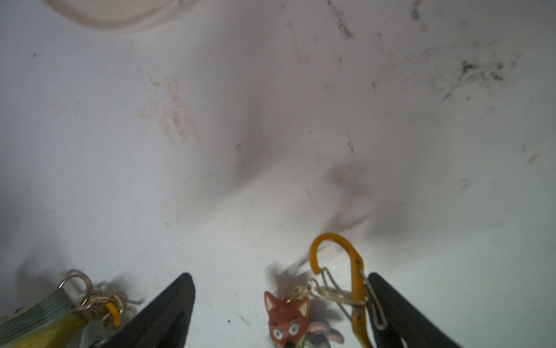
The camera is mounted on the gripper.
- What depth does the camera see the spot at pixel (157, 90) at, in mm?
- around 132 millimeters
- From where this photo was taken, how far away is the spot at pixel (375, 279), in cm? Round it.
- around 9 centimeters
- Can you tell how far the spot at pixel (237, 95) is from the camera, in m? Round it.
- around 0.12 meters
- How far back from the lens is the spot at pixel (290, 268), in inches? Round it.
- around 5 inches
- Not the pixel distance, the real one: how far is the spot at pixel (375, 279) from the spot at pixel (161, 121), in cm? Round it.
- around 16 centimeters
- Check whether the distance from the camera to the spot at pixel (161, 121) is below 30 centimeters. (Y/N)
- Y
